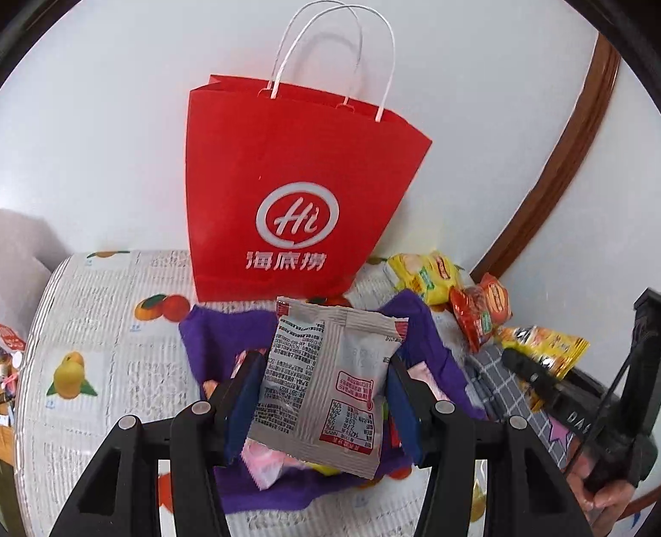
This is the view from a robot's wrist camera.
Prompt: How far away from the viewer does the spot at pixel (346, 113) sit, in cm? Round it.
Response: Approx. 19 cm

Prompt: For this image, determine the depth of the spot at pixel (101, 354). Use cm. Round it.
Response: Approx. 21 cm

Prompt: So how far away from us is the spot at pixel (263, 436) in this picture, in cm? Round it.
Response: Approx. 10 cm

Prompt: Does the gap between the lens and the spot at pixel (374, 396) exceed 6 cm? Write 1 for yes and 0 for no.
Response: 1

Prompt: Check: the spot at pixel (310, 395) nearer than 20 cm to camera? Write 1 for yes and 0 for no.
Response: 1

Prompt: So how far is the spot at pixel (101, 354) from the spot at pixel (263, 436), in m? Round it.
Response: Approx. 0.28 m

